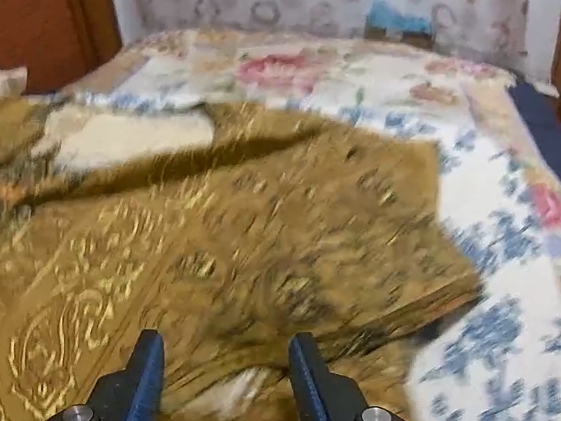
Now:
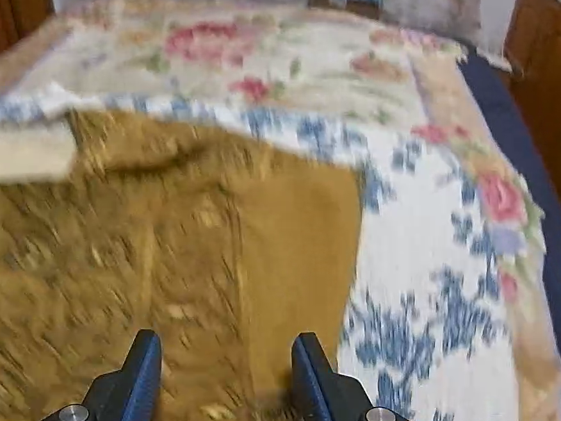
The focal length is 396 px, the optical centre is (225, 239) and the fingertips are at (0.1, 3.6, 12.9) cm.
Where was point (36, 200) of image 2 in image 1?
[181, 162]
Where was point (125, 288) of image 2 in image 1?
[262, 227]
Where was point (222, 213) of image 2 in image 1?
[336, 175]
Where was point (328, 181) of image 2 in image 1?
[411, 152]
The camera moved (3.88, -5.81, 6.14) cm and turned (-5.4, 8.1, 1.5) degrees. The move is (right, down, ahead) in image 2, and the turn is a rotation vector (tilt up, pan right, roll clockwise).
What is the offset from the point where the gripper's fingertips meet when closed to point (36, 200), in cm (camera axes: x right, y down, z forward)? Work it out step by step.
In image 1: (181, 162)
Lens distortion: too large to triangulate
Estimated depth ≈ 18.9 cm
Right of the camera ≈ -9.8 cm
Down from the camera ≈ -2.0 cm
From the fingertips = (right, down, depth) - fingertips = (-9.8, -2.0, 18.9) - (0.1, 3.6, 12.9) = (-9.9, -5.6, 6.0) cm
Would closing now pinch that exact spot? no
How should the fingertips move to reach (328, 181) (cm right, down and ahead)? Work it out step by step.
In image 1: (411, 152)
Lens distortion: too large to triangulate
Estimated depth ≈ 19.5 cm
Right of the camera ≈ 5.3 cm
Down from the camera ≈ -3.0 cm
From the fingertips = (right, down, depth) - fingertips = (5.3, -3.0, 19.5) - (0.1, 3.6, 12.9) = (5.2, -6.6, 6.6) cm
Would closing now pinch that exact spot? no
